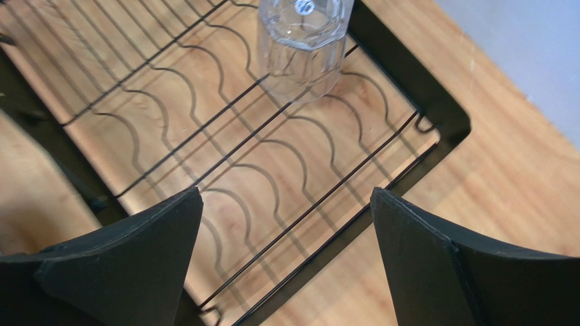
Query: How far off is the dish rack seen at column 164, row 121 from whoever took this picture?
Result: 30.7 centimetres.
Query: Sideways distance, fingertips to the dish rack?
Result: 12.8 centimetres to the left.
